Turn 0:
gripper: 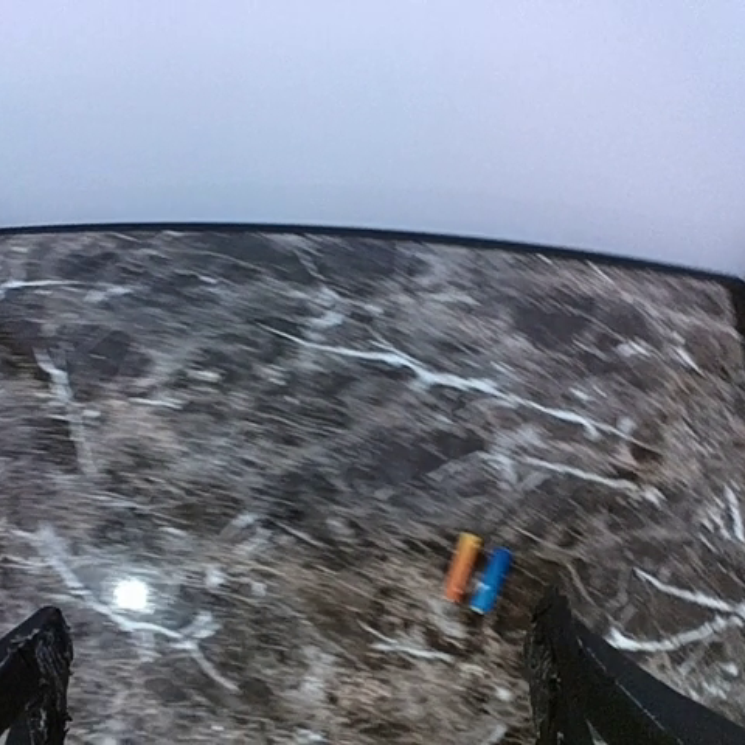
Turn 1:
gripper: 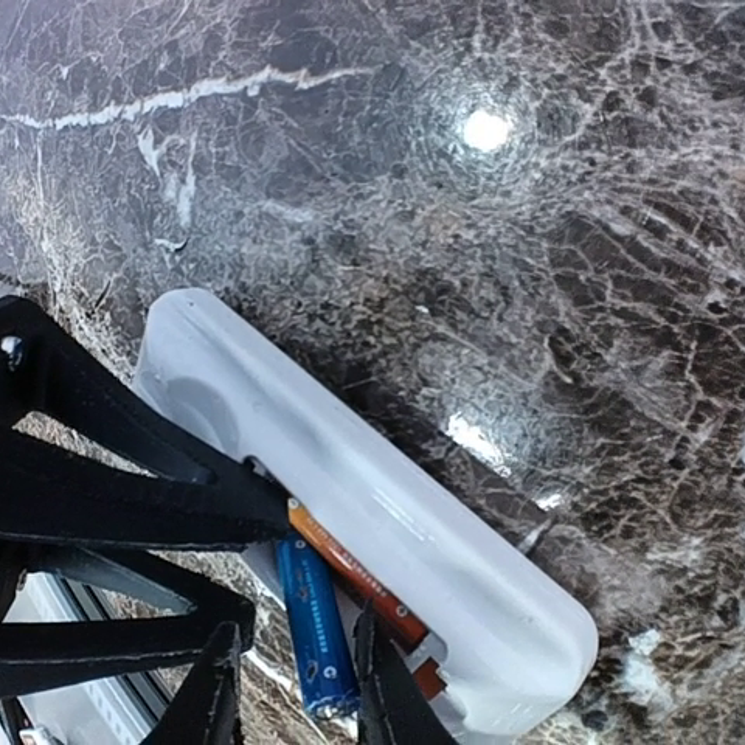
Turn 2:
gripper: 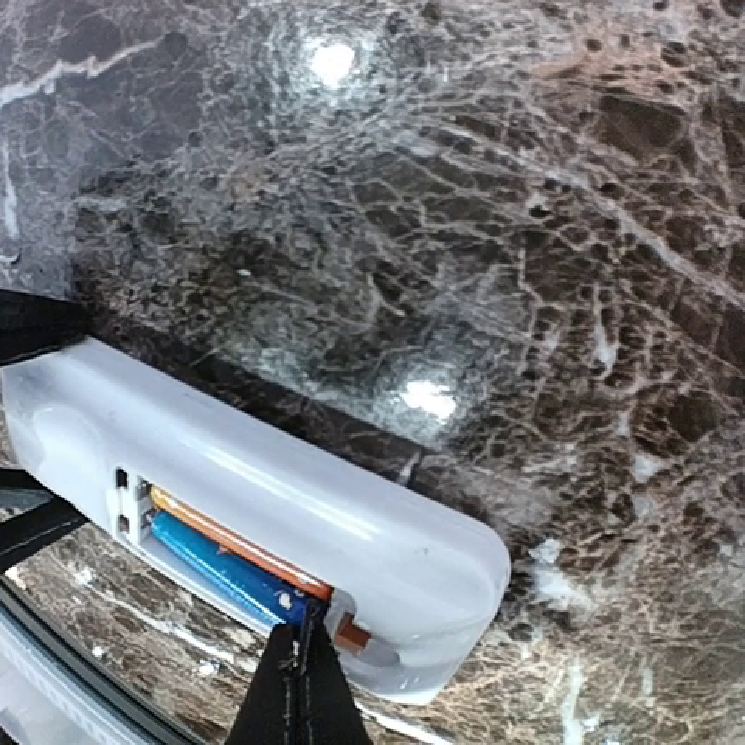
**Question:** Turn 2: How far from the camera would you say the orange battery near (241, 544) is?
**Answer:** The range from the camera to the orange battery near (241, 544) is 9.8 cm.

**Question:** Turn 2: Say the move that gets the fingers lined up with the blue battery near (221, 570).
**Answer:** Depth aside, aligning with the blue battery near (221, 570) needs a move of 1.6 cm left and 0.7 cm up.

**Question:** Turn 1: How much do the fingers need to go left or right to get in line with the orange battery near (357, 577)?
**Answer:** Taken left-right from the claw, the orange battery near (357, 577) is located 1.1 cm right.

